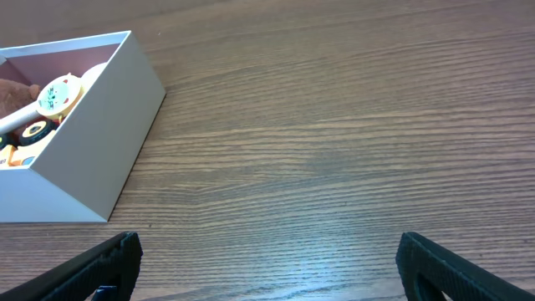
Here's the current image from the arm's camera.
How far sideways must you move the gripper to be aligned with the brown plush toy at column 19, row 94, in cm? Left: 28.3 centimeters
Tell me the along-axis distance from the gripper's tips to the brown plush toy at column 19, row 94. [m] 0.233 meters
